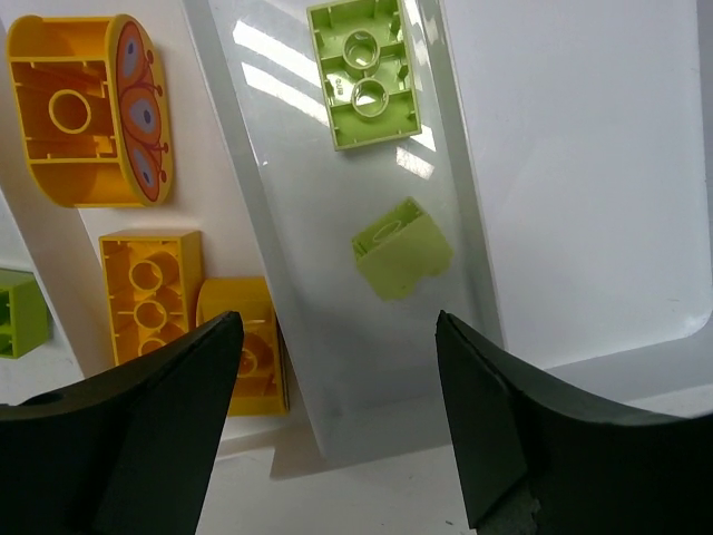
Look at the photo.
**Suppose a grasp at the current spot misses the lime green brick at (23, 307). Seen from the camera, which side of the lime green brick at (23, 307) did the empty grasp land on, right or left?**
right

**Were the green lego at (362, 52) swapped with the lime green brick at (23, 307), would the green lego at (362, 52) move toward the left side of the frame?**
yes

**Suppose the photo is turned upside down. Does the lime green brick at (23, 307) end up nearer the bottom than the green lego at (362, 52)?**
no

